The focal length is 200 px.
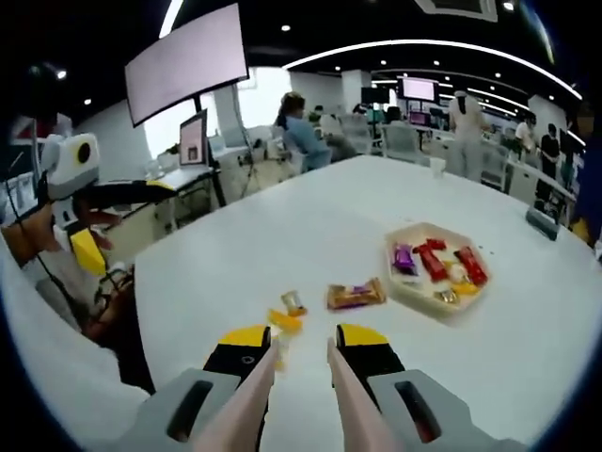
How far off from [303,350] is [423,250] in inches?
10.34

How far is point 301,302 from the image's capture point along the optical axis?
27.8cm

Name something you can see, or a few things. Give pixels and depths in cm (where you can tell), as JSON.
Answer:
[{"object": "yellow-wrapped candy", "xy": [284, 320], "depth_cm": 23.9}, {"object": "small dark box", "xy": [544, 221]}, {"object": "brown-purple candy", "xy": [356, 295], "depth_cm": 25.8}, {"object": "small candy", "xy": [294, 303], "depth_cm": 27.0}, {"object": "paper cup", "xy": [435, 166], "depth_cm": 65.5}]

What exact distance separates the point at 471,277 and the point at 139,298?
0.628 metres

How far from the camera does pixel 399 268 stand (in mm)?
283

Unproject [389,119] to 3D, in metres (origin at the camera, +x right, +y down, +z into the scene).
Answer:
(0.993, -1.321, 1.885)

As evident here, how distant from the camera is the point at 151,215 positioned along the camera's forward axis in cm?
284.7

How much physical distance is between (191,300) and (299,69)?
6.331m

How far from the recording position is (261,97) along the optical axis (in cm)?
419.5

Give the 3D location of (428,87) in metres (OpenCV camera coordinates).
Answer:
(1.649, -1.938, 1.717)

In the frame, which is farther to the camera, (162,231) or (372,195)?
(162,231)

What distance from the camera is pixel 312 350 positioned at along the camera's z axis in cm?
21.3

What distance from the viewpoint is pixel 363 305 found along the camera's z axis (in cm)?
26.1

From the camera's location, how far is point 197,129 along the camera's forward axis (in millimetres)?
636

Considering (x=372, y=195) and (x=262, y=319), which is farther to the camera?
(x=372, y=195)

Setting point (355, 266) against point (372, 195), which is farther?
point (372, 195)

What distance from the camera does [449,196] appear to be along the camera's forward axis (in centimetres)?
52.8

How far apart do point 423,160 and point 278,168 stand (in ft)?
9.456
